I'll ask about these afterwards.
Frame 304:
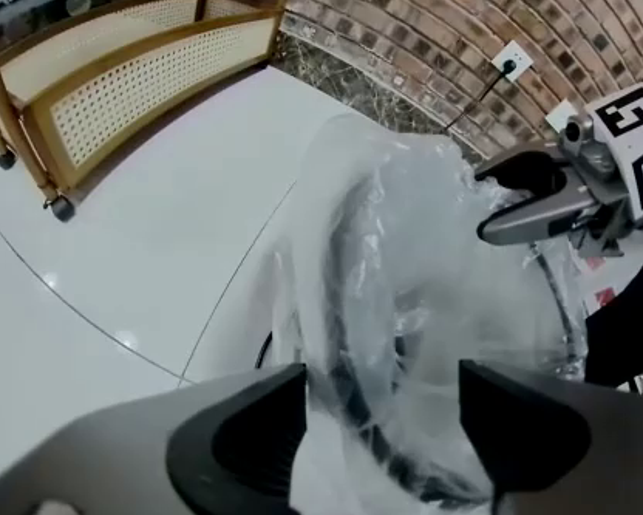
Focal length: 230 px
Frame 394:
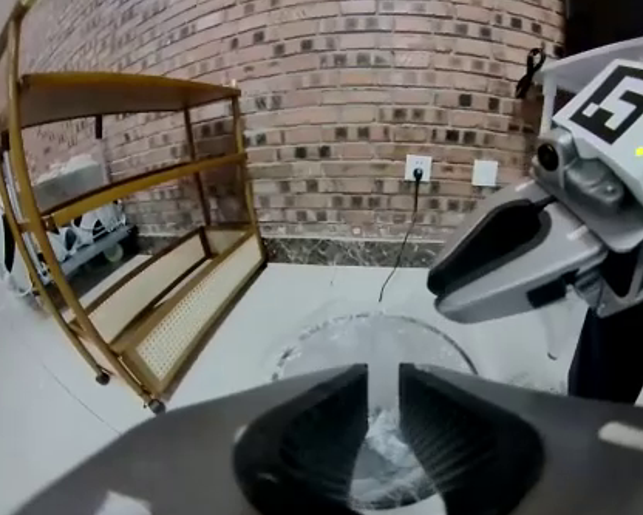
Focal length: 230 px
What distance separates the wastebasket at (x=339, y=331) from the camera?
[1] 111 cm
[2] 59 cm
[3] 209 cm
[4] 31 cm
4

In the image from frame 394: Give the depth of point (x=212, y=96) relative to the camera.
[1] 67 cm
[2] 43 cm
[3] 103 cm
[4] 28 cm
1

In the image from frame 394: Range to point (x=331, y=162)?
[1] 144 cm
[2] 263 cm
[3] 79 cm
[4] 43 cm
3

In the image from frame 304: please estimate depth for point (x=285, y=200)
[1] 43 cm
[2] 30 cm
1

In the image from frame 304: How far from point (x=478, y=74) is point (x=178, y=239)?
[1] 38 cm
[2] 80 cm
2

